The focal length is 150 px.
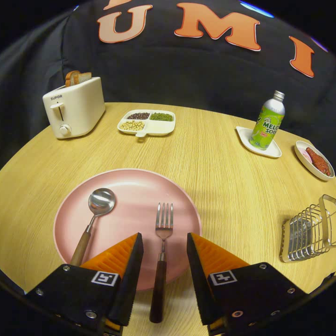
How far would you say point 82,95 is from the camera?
294 mm

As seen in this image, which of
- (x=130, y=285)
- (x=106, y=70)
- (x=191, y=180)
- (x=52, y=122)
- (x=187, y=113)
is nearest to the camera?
(x=130, y=285)

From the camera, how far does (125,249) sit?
10.7cm

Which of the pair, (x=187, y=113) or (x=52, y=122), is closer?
(x=52, y=122)

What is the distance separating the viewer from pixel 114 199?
21.5 centimetres

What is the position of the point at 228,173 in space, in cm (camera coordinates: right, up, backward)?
(12.4, -1.1, -29.5)

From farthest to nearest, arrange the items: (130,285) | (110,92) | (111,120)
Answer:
(110,92), (111,120), (130,285)

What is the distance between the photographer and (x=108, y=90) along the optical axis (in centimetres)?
68.2

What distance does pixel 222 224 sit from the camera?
20.7 centimetres

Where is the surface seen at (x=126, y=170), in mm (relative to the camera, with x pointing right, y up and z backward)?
(-67, -4, -242)

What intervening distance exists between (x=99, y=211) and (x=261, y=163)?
362mm

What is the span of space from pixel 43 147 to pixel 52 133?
0.290ft

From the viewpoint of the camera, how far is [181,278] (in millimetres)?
142

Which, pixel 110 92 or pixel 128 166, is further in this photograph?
pixel 110 92

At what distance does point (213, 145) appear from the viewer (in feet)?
1.206

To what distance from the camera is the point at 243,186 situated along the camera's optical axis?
269 mm

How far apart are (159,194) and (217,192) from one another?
0.103m

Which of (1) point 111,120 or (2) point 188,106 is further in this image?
(2) point 188,106

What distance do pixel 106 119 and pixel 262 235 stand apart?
549mm

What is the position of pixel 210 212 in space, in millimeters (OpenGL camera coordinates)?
(67, -80, -223)

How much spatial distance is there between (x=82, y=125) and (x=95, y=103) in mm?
102

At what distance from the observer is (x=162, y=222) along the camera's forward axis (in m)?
0.196

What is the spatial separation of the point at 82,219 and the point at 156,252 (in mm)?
118
